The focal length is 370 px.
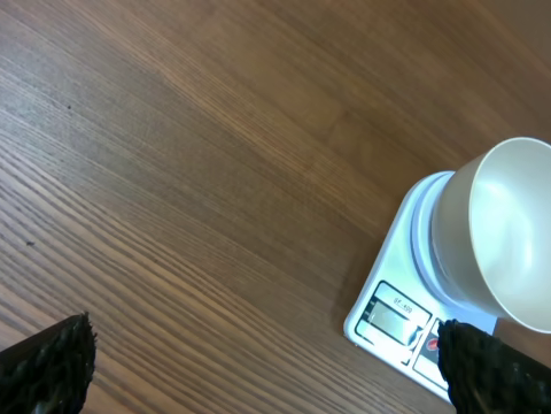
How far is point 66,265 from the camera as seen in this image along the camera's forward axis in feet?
0.908

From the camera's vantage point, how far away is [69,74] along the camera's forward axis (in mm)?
302

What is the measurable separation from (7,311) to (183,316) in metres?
0.122

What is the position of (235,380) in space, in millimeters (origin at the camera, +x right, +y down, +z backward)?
(-33, 142, -305)

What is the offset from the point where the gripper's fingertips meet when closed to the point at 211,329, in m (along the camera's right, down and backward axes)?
(-0.051, 0.066, -0.210)

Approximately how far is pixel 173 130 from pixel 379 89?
23.3cm

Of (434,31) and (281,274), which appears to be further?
(434,31)

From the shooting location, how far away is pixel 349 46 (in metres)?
0.411

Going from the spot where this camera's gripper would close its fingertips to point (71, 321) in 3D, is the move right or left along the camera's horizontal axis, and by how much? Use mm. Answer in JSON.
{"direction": "left", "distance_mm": 47}

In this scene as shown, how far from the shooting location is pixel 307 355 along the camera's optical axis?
1.080ft

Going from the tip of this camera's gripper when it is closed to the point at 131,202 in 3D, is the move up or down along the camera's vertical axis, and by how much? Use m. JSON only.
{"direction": "up", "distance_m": 0.037}

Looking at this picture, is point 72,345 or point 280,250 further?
point 280,250

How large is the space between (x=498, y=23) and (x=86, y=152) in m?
0.549

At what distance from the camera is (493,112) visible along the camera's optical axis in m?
0.474

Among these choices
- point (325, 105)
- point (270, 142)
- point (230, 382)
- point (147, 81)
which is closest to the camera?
point (230, 382)

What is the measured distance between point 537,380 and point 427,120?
0.410m

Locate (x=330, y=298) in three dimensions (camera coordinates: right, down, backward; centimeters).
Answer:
(5.1, 8.5, -34.7)

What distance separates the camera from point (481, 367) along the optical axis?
8.2 cm

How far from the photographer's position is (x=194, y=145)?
0.328m

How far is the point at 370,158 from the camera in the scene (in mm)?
393

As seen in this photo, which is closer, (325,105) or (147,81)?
(147,81)

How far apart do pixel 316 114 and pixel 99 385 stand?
30.3cm

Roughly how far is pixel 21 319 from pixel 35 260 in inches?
1.63

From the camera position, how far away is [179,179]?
318 millimetres

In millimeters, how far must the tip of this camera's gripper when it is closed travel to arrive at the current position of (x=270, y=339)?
239

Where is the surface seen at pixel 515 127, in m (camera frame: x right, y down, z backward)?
(0.316, -0.105, -0.485)

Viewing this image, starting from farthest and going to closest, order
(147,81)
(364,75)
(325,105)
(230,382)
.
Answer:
(364,75)
(325,105)
(147,81)
(230,382)
